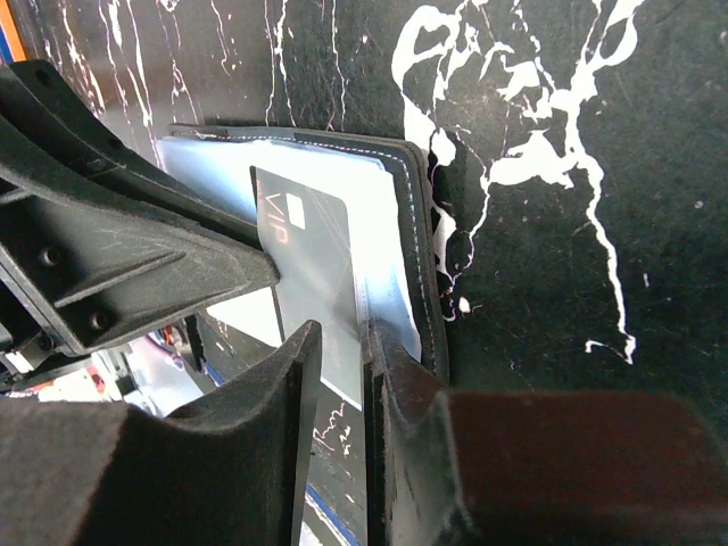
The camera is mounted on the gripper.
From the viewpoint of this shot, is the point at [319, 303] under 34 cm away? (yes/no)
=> yes
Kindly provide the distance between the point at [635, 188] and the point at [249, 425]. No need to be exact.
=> 8 cm
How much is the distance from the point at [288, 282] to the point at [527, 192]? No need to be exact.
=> 10 cm
